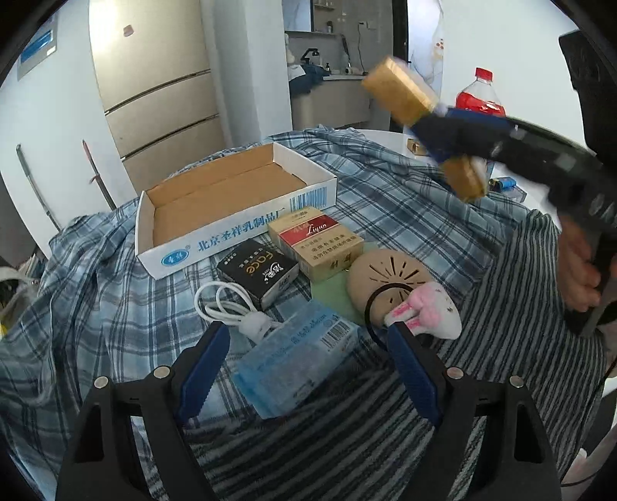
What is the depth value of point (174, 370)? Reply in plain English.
Approximately 0.069 metres.
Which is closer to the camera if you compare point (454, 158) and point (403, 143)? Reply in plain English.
It's point (454, 158).
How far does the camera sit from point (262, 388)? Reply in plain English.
The depth is 0.119 metres.
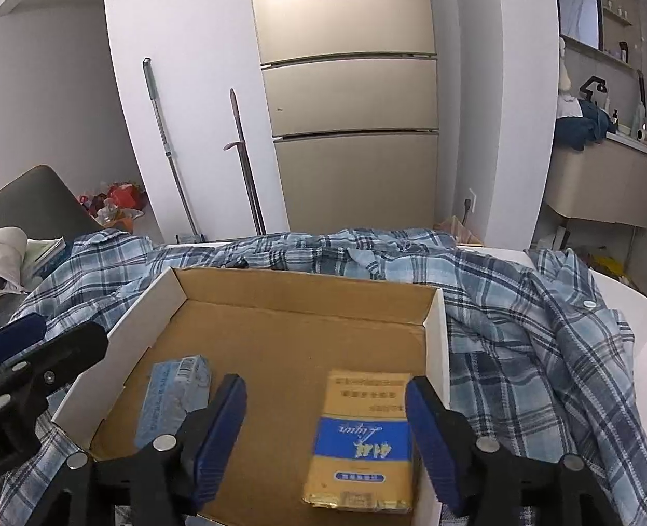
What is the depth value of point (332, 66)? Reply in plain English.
Approximately 0.819 metres.
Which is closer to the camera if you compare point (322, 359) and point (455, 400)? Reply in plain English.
It's point (455, 400).
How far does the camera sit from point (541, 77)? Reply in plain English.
The depth is 0.781 metres.
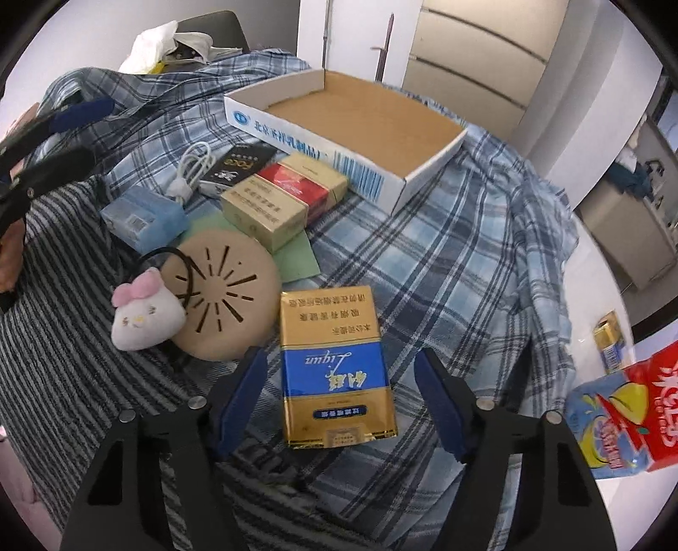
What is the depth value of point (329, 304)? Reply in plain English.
Approximately 0.143 metres.
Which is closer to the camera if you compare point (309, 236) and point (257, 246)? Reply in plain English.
It's point (257, 246).
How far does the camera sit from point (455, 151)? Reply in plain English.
The depth is 0.266 metres.
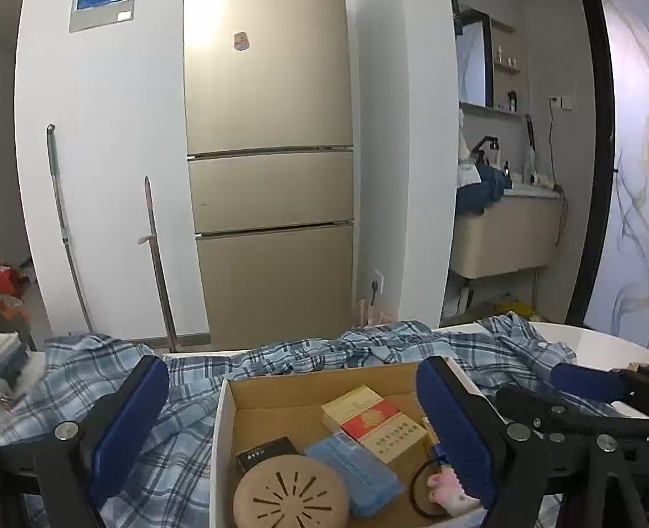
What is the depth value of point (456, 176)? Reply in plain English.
Approximately 1.316 metres.
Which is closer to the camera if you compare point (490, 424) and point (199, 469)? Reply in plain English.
It's point (490, 424).
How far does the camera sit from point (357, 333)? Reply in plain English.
The depth is 0.443 metres.
